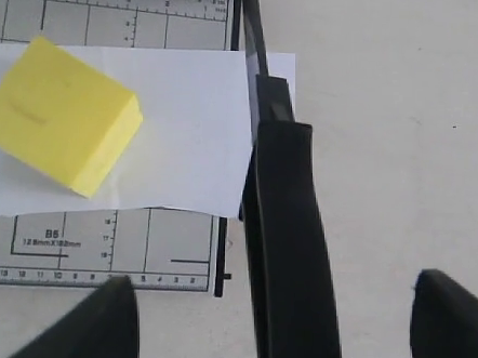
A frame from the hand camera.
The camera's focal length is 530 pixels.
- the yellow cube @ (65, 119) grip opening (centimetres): 7.6
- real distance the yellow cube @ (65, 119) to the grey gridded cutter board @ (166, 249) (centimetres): 10.2
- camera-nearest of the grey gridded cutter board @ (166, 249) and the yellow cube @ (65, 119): yellow cube
